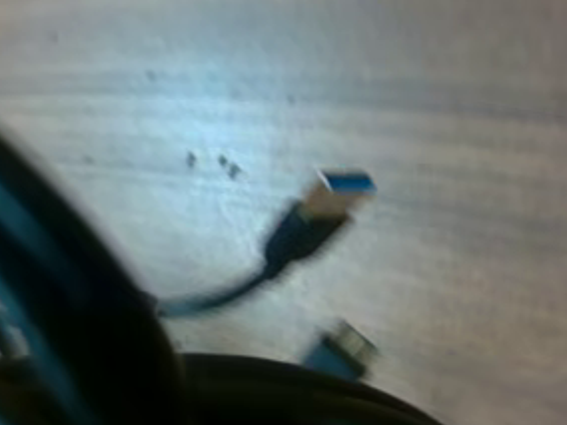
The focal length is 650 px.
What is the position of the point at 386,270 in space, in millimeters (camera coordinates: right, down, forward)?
(41, 24, 279)

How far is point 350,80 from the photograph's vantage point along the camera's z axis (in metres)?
0.30

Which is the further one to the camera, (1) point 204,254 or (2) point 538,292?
(1) point 204,254

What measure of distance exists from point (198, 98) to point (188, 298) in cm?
10.3

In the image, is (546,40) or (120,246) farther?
(120,246)

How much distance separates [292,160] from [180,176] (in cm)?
6.4

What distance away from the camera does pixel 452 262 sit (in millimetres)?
267

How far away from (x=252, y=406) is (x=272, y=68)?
245mm

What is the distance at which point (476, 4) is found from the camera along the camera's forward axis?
275 mm

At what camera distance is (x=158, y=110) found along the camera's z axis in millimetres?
345

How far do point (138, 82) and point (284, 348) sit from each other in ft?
0.55

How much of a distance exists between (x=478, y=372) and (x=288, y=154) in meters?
0.12

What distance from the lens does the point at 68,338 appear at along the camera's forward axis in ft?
0.24

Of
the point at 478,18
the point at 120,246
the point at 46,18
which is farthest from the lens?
the point at 46,18

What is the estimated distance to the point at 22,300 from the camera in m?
0.07

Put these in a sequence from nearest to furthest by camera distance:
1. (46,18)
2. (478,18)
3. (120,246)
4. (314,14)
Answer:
(478,18)
(314,14)
(120,246)
(46,18)

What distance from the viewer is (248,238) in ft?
1.02

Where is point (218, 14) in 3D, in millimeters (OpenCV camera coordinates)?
(-34, -103, 335)

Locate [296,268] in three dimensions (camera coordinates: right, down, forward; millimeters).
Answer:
(5, 25, 297)

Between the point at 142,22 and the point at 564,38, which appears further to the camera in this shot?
the point at 142,22

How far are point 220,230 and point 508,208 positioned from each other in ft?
0.42

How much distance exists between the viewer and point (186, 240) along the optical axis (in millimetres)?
327

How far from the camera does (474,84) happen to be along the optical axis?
0.891 ft
